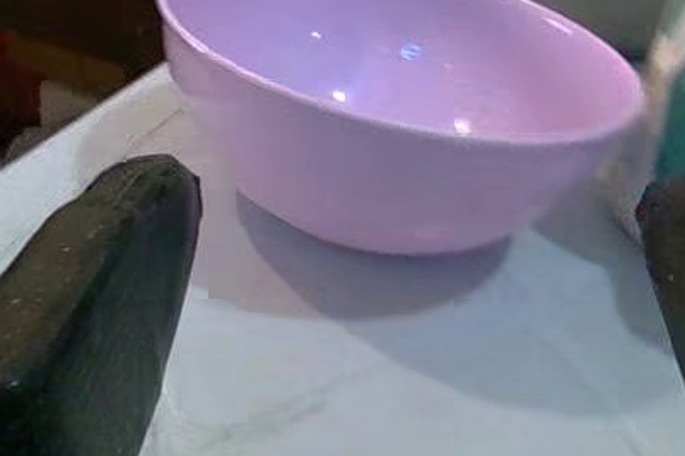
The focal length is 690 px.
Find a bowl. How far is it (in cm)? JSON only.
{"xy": [400, 106], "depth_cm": 27.2}
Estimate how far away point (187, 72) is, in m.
0.177
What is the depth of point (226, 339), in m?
0.176
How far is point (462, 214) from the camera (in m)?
0.172
